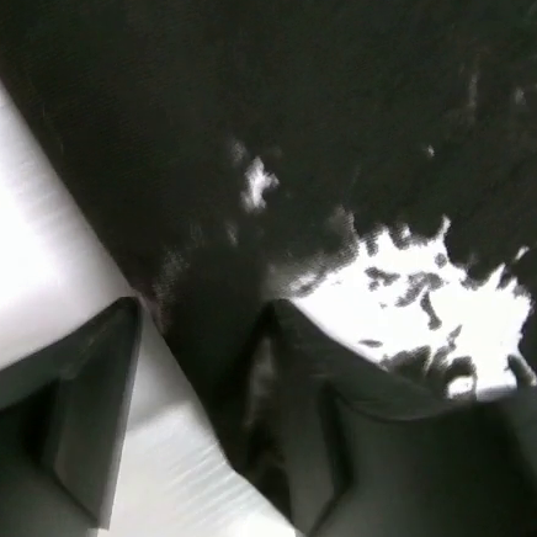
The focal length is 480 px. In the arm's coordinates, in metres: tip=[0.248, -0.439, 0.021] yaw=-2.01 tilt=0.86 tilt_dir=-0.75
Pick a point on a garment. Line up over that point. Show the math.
Garment: pixel (365, 133)
Going straight down, the gripper lands at: (194, 303)
Error right in the picture ~ 0.058 m
Error up in the picture ~ 0.056 m
Picture right, in the arm's axes = (cos(yaw), sin(yaw)) = (cos(-2.01), sin(-2.01)) = (-0.425, -0.905)
Picture up, in the arm's axes = (-sin(yaw), cos(yaw)) = (0.905, -0.425)
Move = error right * picture right + error up * picture up = 0.058 * (-0.425, -0.905) + 0.056 * (0.905, -0.425) = (0.026, -0.076) m
New position = tip + move = (0.248, -0.439) + (0.026, -0.076) = (0.274, -0.515) m
Length of the move = sqrt(0.026**2 + (-0.076)**2) = 0.080 m
Lined up to begin with (within 0.02 m)? 0.080 >= 0.02, so no
